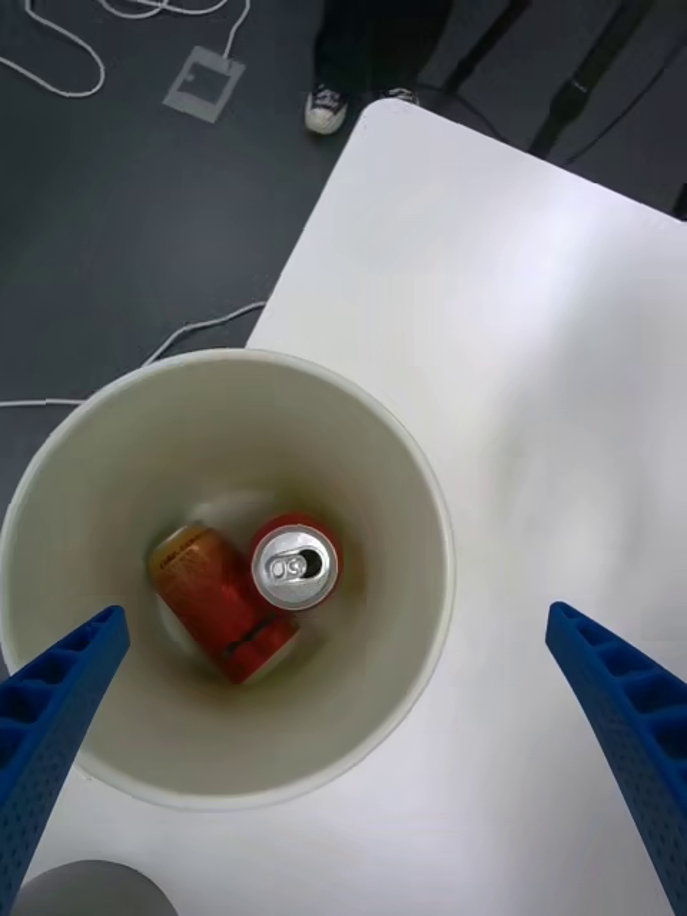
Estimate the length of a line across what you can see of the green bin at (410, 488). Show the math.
Physical size ≈ 20.5 cm
Edges: (226, 349), (226, 806)
Size in pixels = 806 - 349 = 457 px
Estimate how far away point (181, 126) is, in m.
1.52
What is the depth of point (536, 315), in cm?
60.3
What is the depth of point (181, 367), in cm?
27.8
